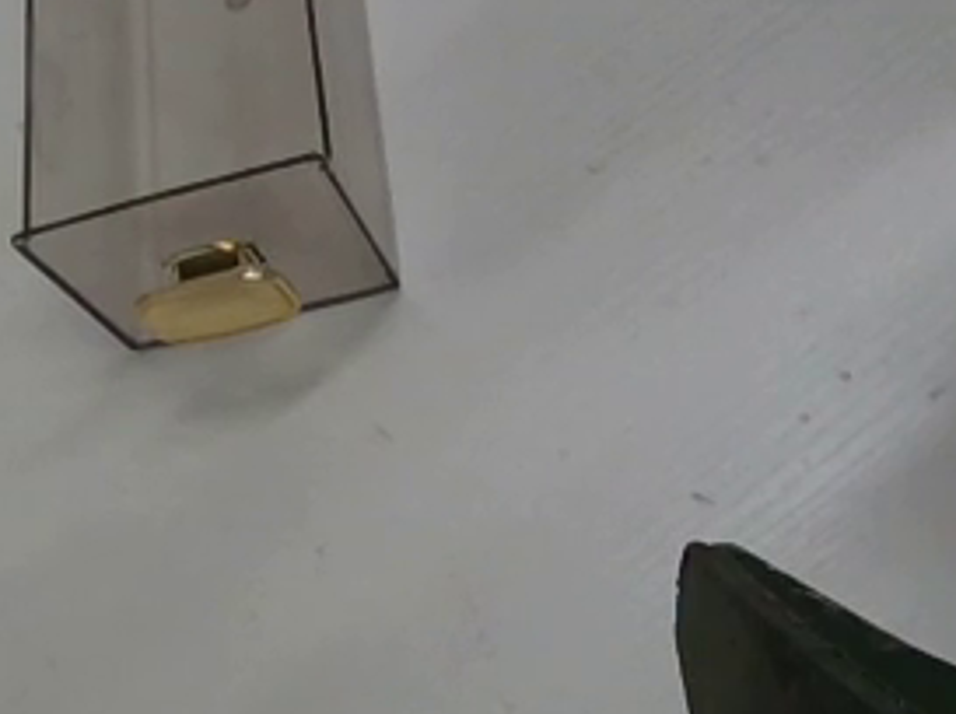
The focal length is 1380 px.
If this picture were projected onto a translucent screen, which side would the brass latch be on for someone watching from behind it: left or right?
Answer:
Right
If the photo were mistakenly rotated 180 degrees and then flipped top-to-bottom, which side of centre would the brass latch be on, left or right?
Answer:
Right
